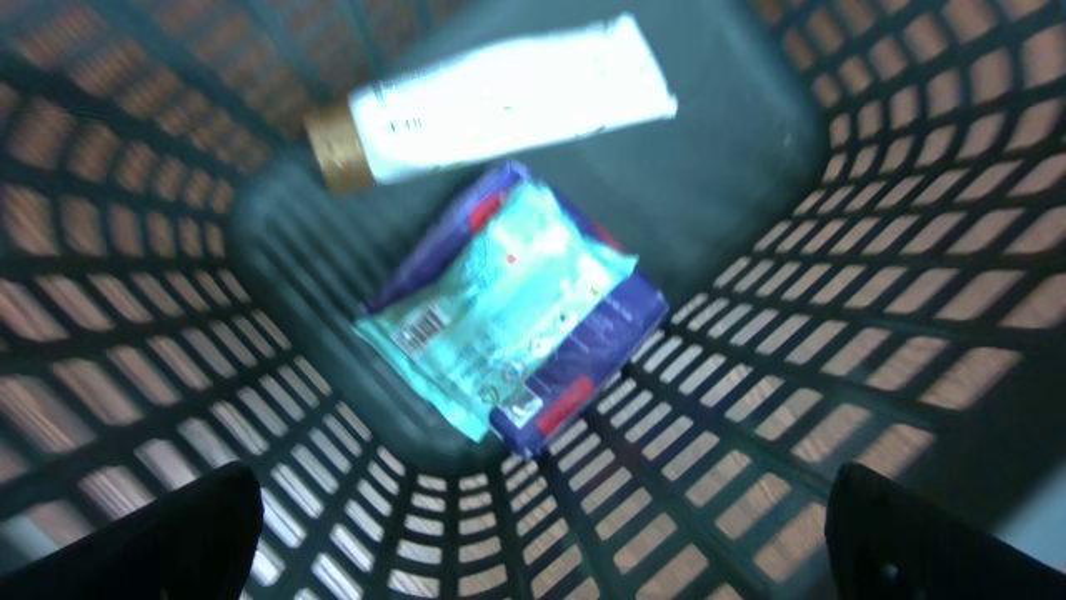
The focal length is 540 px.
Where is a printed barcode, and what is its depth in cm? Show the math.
Pixel: (423, 327)
Edge pixels: (403, 348), (441, 311)
Apparent span = sqrt((441 - 403)^2 + (348 - 311)^2) = 53 px
True span: about 2.7 cm
Depth = focal length * true span / apparent span = 540 * 2.7 / 53 = 27.5 cm
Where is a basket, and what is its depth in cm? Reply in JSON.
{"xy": [835, 210], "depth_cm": 30.7}
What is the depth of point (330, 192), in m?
0.33
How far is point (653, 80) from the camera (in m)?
0.33
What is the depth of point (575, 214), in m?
0.29
